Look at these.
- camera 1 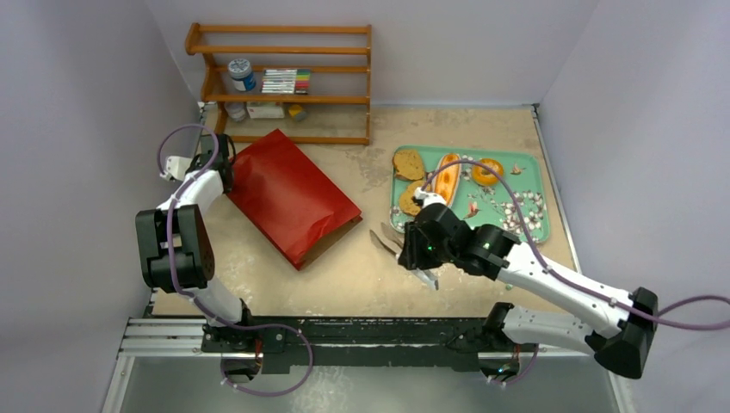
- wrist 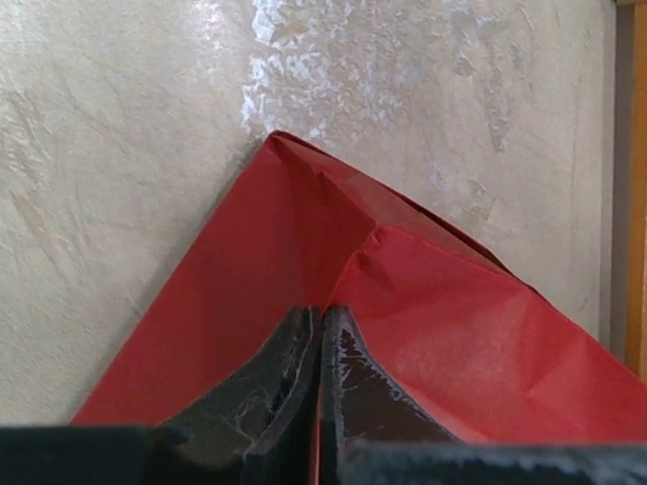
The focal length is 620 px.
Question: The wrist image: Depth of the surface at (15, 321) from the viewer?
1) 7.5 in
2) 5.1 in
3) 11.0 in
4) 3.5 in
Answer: 1)

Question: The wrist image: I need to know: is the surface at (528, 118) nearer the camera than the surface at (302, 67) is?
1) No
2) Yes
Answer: 1)

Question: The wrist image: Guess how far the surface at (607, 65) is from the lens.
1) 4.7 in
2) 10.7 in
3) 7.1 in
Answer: 2)

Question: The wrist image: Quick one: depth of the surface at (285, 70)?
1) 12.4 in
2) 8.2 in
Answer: 2)

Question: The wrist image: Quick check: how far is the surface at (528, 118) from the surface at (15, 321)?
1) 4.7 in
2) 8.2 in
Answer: 2)

